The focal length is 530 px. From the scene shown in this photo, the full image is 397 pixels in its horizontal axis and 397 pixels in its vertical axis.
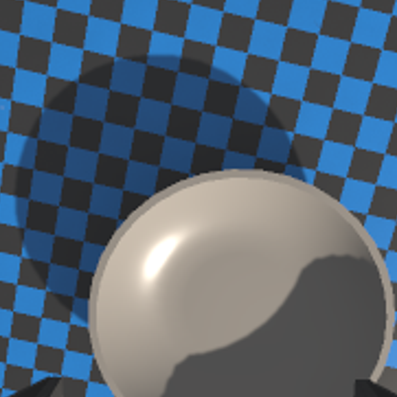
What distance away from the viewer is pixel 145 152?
22.0 cm

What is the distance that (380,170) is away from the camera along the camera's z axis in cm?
21.5

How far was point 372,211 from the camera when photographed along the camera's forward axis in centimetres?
21.7

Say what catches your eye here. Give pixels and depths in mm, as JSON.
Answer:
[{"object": "bowl", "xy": [240, 314], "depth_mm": 221}]

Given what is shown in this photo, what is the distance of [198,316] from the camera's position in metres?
0.22

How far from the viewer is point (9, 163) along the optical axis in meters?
0.22

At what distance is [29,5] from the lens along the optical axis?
217mm

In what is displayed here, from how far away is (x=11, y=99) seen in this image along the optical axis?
221 mm

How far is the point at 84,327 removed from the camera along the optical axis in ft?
0.75
